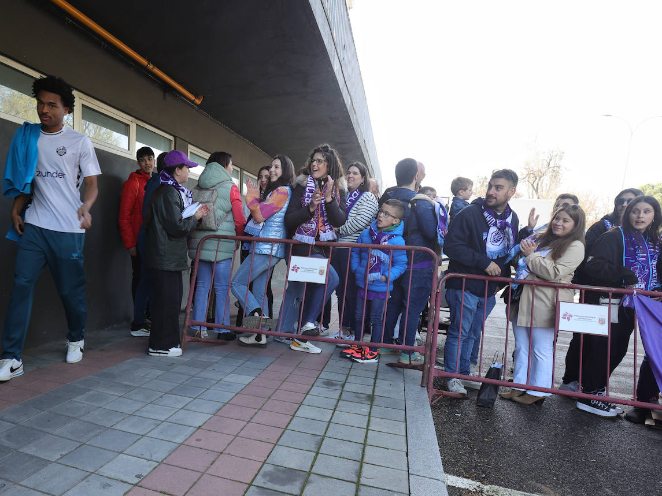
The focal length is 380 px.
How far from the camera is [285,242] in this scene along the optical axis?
4.02 m

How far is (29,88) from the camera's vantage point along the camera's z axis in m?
3.56

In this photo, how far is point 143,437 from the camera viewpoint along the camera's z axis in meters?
2.24

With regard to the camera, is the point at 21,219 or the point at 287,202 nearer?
the point at 21,219

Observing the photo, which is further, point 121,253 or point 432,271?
point 121,253

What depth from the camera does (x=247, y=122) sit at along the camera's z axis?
7.17m

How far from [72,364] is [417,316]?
3274 mm

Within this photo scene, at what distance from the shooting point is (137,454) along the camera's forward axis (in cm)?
207

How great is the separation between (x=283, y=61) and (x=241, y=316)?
318cm

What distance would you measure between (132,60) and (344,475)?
4971 millimetres

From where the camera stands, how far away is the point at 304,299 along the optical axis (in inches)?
166

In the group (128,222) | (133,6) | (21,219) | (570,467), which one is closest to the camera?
(570,467)

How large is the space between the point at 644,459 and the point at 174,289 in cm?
398

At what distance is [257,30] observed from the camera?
3.93 metres

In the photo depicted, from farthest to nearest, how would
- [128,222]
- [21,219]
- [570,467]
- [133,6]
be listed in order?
[128,222], [133,6], [21,219], [570,467]

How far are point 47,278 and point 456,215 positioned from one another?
4117mm

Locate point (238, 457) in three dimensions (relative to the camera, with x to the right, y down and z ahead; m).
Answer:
(-0.52, 1.17, 2.11)

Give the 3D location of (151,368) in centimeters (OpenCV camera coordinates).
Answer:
(-159, 107, 334)

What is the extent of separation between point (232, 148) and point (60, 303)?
4737 mm

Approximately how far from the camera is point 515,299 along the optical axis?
11.8 ft

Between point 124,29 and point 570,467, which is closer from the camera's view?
point 570,467

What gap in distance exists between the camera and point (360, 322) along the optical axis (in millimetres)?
4182

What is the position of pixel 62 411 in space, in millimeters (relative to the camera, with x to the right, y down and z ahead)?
(-1747, 1067, 2458)
